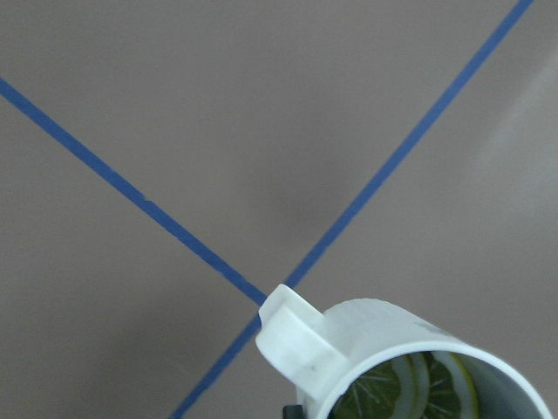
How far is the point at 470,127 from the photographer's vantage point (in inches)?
13.43

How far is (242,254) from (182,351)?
9.0 cm

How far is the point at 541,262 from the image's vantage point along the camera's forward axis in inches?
13.80

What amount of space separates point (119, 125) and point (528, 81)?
13.44 inches

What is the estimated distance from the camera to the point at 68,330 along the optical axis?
31.1 cm

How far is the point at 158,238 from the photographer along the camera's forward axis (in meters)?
0.317

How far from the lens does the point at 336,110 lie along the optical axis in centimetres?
32.9

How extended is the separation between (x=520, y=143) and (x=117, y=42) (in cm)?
34.0

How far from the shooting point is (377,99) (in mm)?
332

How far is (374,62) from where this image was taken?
0.332m

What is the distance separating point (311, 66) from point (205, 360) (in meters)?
0.249

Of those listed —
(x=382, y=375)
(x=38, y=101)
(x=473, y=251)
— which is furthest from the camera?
(x=473, y=251)

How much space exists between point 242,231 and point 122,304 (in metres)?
0.108

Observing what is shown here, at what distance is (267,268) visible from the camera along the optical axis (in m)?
0.326

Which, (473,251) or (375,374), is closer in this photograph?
(375,374)

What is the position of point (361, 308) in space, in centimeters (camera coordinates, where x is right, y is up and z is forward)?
(4.1, -4.8, 20.3)

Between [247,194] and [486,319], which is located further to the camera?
[486,319]

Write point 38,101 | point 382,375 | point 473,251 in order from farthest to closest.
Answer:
point 473,251, point 38,101, point 382,375

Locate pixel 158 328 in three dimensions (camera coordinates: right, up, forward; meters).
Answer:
(-0.095, -0.091, 0.318)

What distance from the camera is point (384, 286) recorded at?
0.336 meters

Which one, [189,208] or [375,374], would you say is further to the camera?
[189,208]

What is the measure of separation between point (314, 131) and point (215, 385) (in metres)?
0.218

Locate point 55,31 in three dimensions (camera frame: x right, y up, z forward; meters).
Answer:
(-0.170, 0.136, 0.306)
